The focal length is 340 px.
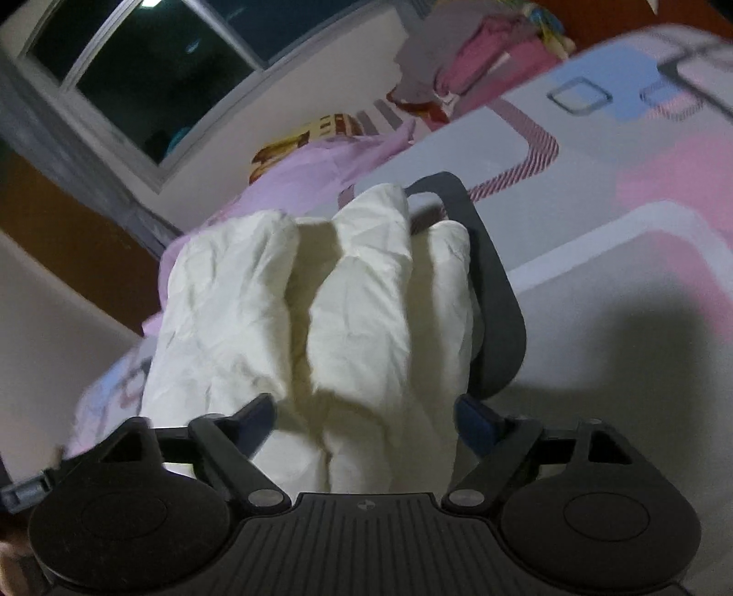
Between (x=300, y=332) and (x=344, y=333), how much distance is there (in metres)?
0.022

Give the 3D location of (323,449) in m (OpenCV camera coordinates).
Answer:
(-0.019, 0.052, 0.127)

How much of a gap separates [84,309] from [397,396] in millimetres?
2843

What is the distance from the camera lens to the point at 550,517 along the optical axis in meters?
0.047

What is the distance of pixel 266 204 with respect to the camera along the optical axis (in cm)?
62.7

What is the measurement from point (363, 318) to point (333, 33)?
1.652 metres

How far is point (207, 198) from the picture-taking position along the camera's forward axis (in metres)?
1.641

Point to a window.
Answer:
(151, 78)

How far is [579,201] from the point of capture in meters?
0.196

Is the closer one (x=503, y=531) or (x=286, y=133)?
(x=503, y=531)

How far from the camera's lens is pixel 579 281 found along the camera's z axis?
0.171 meters

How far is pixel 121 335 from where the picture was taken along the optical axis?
2.183 m

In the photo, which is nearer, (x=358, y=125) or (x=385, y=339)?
(x=385, y=339)

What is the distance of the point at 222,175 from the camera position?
157.1 cm

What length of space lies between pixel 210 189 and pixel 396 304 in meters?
1.818

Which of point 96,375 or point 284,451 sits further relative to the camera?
point 96,375

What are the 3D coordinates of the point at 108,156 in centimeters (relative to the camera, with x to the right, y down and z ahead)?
(-144.5, -88.7, 129.9)

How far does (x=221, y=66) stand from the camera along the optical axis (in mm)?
1202
